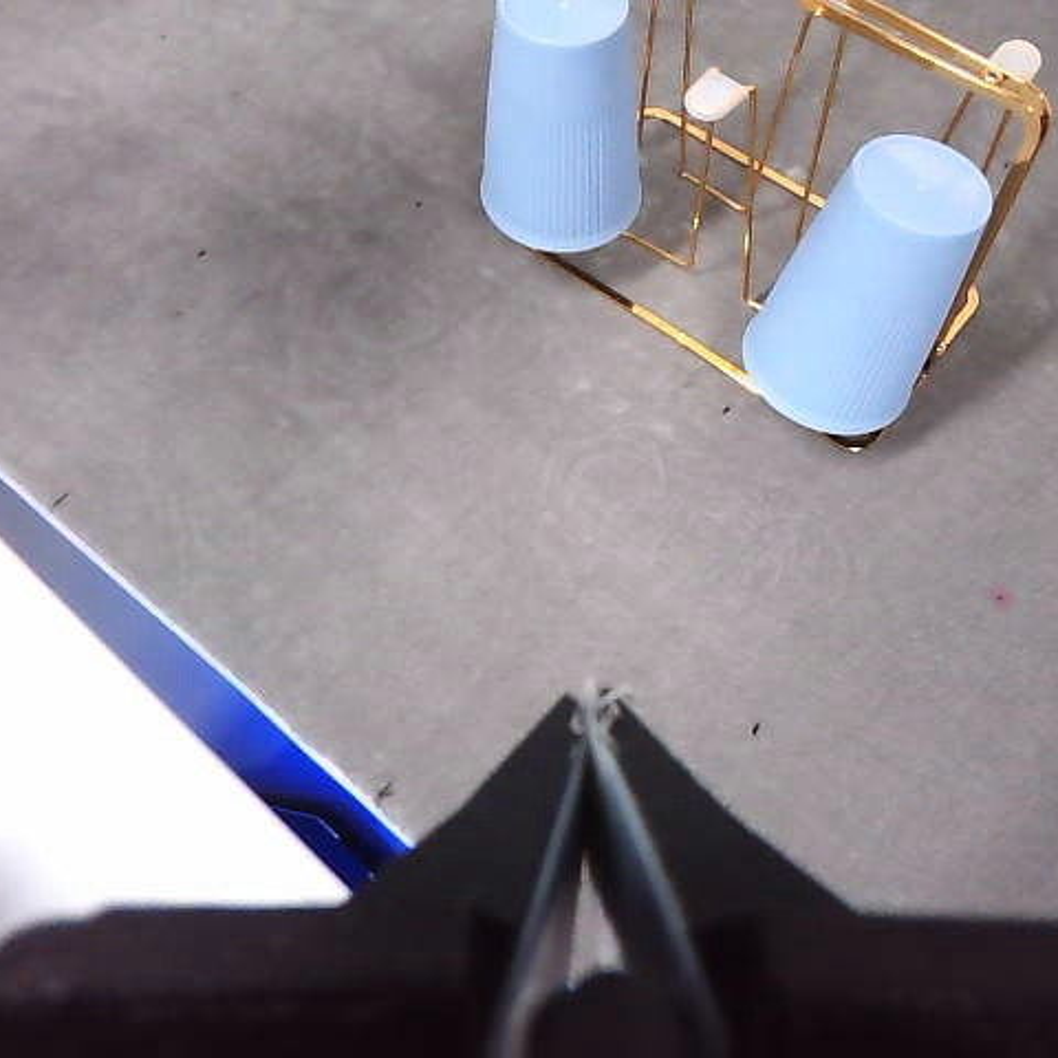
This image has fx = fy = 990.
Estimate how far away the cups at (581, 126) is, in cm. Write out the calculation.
Physical span ≈ 6.9 cm
Opposite edges: (486, 126), (638, 126)
Span in pixels = 638 − 486 = 152 px
Depth = focal length × physical span ÷ span in pixels = 990 × 6.9 ÷ 152 = 44.9 cm
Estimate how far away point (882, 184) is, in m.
0.373
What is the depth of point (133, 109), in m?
0.582
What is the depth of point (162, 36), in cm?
60.8
